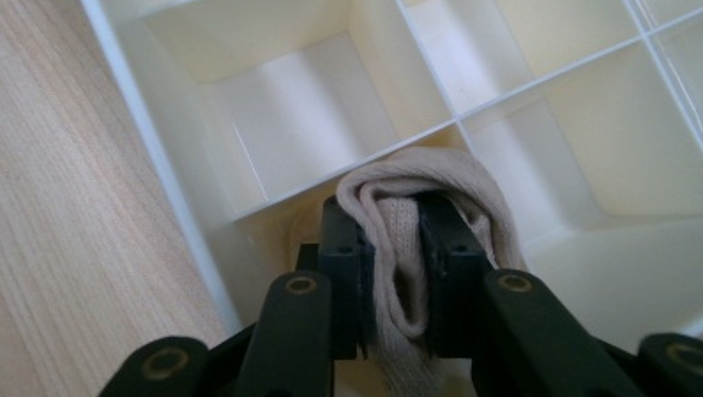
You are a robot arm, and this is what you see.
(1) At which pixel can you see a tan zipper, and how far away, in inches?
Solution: I don't see the tan zipper anywhere in the frame.
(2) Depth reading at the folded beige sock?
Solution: 3.3 inches
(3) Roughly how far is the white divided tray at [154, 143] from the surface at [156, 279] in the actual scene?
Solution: 3.5 inches
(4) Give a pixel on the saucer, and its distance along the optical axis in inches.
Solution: This photo doesn't show any saucer.
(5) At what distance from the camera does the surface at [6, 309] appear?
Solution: 5.2 inches
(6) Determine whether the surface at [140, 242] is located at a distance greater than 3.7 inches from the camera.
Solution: Yep
